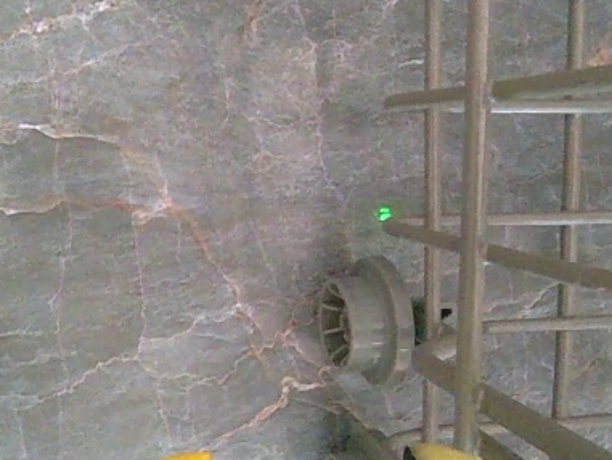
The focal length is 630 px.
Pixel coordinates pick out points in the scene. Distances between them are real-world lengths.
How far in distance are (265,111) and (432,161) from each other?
0.166ft

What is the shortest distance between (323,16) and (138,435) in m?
0.130

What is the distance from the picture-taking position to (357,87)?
18.9 centimetres

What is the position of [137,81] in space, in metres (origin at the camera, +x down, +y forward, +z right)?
(-0.039, 0.167, -0.044)

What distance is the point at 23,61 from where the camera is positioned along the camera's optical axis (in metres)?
0.157

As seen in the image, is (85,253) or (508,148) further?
(508,148)

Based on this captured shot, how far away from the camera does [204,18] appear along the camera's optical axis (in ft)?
0.561

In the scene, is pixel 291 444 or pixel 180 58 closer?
pixel 180 58

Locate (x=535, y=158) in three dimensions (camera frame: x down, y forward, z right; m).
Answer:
(-0.024, 0.214, 0.078)

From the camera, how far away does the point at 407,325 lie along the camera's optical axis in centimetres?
16.2

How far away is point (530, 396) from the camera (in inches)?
8.83

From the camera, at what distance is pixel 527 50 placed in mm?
208

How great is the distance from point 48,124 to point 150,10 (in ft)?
0.130

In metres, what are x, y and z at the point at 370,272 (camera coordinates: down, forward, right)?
(0.012, 0.173, 0.018)

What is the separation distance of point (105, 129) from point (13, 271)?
1.70 inches

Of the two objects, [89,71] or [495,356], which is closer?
[89,71]

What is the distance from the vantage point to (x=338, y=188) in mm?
190

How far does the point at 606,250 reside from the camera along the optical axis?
0.753 feet

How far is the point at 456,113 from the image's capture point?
20.2 centimetres

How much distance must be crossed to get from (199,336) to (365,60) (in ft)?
0.309

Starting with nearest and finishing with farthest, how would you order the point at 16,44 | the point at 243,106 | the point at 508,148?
the point at 16,44 → the point at 243,106 → the point at 508,148

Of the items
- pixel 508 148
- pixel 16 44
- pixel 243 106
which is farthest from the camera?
pixel 508 148

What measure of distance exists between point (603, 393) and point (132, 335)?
175mm
